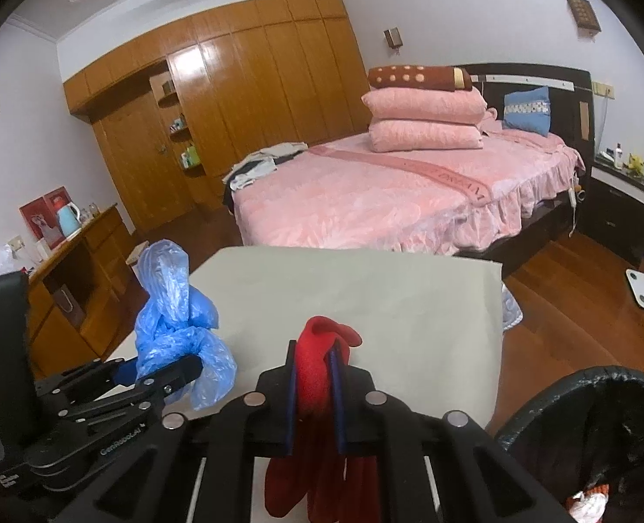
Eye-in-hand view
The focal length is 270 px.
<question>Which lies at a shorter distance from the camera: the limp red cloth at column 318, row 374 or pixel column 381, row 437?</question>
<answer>pixel column 381, row 437</answer>
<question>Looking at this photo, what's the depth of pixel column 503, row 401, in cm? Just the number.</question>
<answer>56.3</answer>
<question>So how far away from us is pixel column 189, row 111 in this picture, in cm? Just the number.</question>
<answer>239.4</answer>
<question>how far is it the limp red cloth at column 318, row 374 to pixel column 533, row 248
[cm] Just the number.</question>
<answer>133.5</answer>
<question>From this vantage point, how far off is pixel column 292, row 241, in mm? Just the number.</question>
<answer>671</answer>
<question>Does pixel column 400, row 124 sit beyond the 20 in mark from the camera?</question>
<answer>Yes.</answer>
